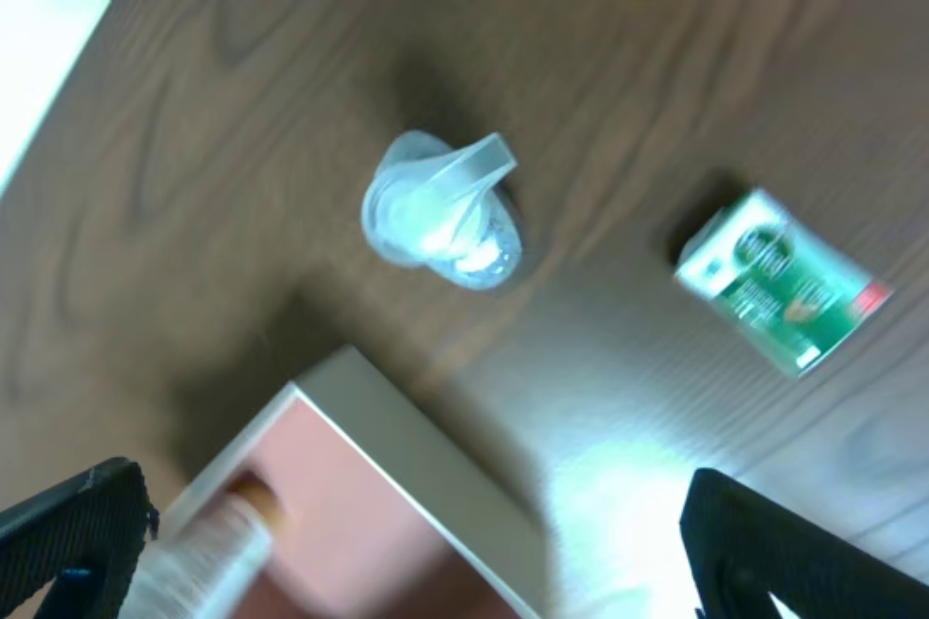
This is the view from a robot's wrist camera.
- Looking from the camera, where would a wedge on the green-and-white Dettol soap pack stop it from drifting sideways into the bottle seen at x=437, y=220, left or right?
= left
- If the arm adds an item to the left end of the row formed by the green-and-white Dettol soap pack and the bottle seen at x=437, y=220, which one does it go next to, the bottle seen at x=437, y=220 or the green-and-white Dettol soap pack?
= the bottle
